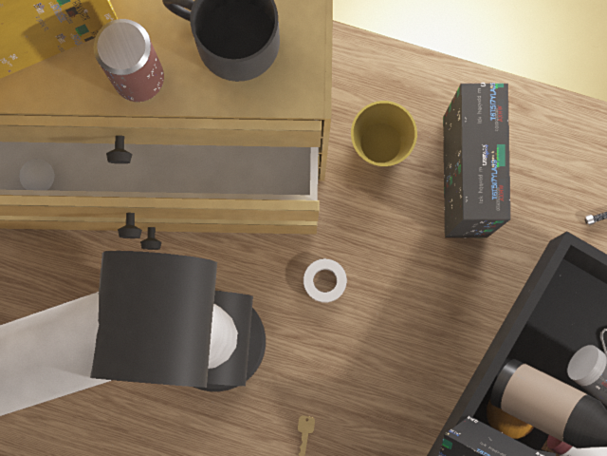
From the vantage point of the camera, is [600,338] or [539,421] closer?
[539,421]

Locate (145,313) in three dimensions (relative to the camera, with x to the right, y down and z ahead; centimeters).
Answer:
(-13.1, 7.1, 113.6)

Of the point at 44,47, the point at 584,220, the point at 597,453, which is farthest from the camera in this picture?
the point at 584,220

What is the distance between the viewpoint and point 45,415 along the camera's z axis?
1.800 metres

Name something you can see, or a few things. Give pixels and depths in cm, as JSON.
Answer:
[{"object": "can", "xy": [129, 60], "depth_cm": 127.1}, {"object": "key", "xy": [305, 429], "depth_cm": 179.5}]

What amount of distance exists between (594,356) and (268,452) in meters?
0.438

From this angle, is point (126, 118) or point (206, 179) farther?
point (206, 179)

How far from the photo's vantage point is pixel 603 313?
5.945ft

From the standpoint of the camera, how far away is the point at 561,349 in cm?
180.7

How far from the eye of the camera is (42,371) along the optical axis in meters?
1.182

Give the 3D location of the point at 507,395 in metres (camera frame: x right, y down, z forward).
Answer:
(0.250, 0.205, 1.676)

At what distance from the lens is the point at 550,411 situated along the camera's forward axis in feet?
5.405

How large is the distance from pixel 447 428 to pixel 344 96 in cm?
46.2

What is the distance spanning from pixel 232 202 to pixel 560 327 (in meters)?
0.538

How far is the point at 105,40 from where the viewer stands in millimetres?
1273

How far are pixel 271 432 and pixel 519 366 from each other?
0.340 metres

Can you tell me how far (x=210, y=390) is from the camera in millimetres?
1772

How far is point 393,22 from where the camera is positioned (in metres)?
2.575
